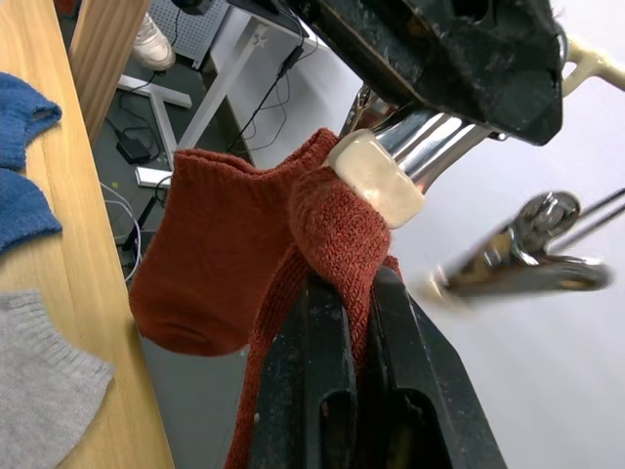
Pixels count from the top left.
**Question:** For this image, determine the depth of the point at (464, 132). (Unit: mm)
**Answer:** 78 mm

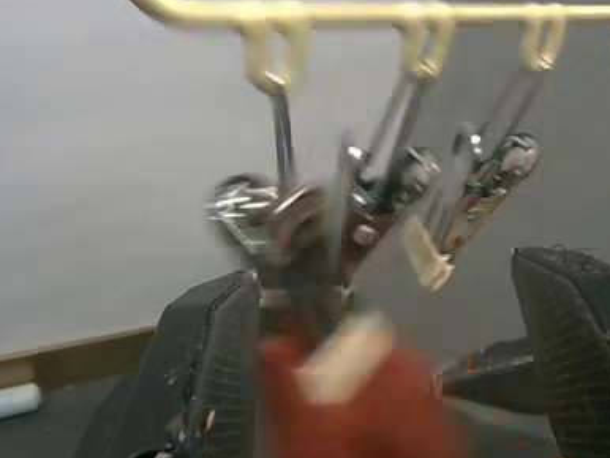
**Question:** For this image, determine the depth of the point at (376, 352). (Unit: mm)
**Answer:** 128 mm

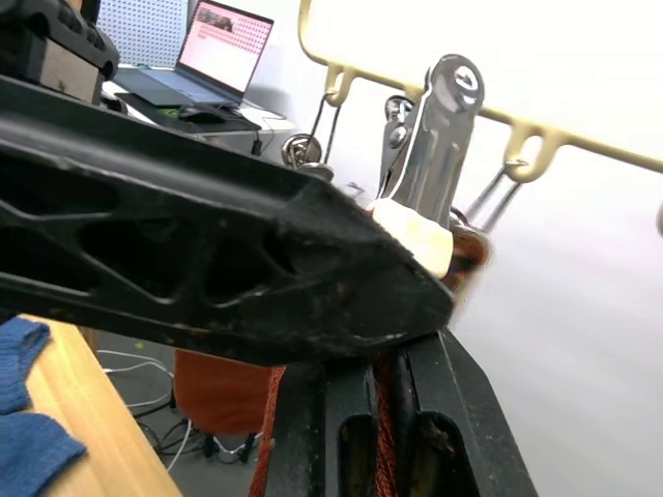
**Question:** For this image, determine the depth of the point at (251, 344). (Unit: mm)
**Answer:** 62 mm

